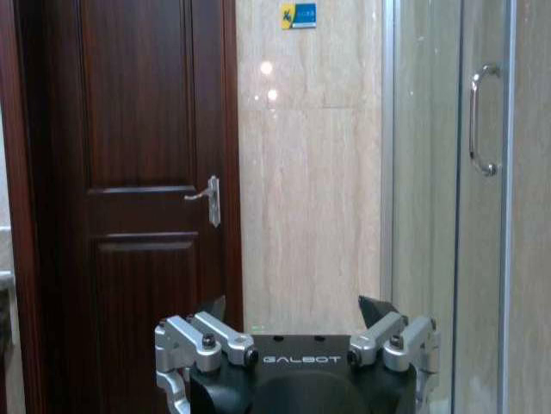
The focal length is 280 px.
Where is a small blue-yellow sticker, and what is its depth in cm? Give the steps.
Pixel: (299, 21)
Endpoints: (282, 16), (316, 16)
Size in pixels = 316 − 282 = 34 px
Actual size ≈ 11.9 cm
Distance = focal length × actual size / size in pixels = 280 × 11.9 / 34 = 98.0 cm
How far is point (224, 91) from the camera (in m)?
0.974
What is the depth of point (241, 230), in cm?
99.6
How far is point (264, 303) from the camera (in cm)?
102.6
